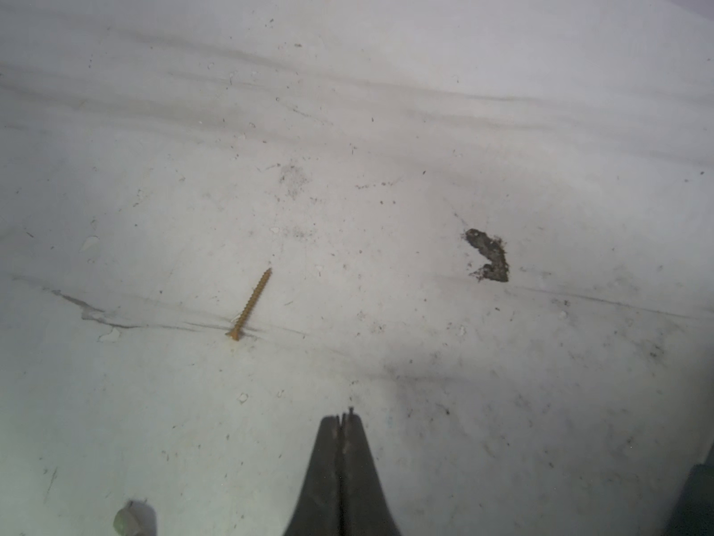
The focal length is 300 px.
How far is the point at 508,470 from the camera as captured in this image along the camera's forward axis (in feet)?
0.458

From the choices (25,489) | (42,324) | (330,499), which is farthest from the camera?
(42,324)

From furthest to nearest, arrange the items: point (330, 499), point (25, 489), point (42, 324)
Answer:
point (42, 324) > point (25, 489) > point (330, 499)

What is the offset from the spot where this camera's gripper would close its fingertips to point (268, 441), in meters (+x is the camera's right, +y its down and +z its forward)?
(-0.033, 0.026, 0.041)

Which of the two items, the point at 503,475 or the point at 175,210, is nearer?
the point at 503,475

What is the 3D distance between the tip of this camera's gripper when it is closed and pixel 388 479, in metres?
0.059

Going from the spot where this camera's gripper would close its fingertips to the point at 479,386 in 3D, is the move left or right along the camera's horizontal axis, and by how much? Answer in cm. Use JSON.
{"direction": "right", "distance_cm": 6.5}

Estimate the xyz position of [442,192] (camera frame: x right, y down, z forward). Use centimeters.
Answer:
(5.1, -4.3, 18.5)

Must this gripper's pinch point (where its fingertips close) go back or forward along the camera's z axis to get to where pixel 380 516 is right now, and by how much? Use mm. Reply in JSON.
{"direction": "back", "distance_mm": 35}

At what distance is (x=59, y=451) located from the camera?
0.130 metres

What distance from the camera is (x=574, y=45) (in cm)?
23.2

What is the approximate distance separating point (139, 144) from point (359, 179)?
146mm

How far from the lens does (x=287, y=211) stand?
0.175 m

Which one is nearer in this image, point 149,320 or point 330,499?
point 330,499

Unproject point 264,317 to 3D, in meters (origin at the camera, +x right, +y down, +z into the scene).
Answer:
(-0.049, 0.024, 0.155)

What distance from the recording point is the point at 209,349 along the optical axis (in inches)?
5.82

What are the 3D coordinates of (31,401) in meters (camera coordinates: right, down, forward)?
(-0.156, 0.060, 0.135)

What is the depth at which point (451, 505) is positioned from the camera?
13.4cm

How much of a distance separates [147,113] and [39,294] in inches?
4.86

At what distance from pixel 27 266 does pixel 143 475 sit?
127mm

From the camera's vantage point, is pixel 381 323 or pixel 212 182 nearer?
pixel 381 323

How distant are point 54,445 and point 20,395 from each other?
0.101 feet

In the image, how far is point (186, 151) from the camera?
7.32 inches

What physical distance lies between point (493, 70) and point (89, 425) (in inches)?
12.25

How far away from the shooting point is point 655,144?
20.4 cm

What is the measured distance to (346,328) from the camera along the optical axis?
15.5cm

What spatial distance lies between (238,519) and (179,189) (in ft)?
0.536
